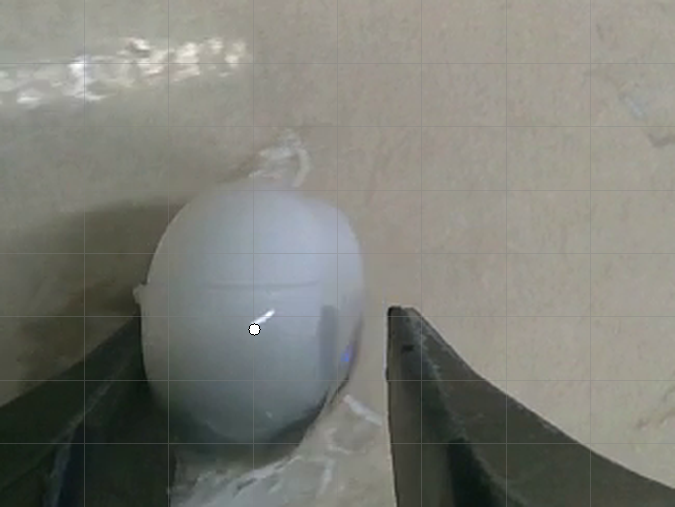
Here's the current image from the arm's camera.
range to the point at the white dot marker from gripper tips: 1.1 inches
